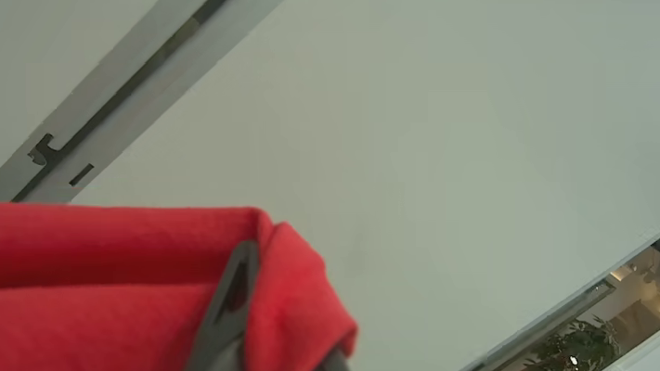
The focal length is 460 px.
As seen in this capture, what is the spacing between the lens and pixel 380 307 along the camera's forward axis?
856 millimetres

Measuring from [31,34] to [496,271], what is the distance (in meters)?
0.875

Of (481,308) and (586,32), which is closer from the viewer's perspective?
(586,32)

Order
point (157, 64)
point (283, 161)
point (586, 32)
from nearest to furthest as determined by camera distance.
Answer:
point (157, 64) < point (283, 161) < point (586, 32)

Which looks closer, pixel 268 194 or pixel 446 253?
pixel 268 194

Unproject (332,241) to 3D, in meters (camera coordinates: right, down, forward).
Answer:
(0.004, 0.087, 0.702)

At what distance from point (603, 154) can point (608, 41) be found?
23.2 centimetres

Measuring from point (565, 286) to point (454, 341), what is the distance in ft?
0.939

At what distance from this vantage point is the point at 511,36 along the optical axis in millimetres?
647

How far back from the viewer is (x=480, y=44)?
63.1 cm

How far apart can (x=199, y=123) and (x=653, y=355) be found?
3.645 meters

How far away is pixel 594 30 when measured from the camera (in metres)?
0.707

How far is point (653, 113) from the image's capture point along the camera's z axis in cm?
85.9

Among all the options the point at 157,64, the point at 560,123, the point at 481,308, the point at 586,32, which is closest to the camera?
the point at 157,64

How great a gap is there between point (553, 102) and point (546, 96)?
2.1cm

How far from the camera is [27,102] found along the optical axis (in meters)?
0.419

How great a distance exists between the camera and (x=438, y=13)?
1.888 feet

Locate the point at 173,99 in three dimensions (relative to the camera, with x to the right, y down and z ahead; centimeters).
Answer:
(-17.0, -9.4, 48.2)

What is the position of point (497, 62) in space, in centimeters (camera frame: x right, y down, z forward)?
(21.7, -16.1, 66.0)

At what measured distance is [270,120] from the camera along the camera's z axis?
54.7cm

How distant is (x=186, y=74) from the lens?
475 mm

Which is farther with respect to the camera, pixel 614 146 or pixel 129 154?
pixel 614 146

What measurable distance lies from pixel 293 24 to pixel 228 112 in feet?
0.387
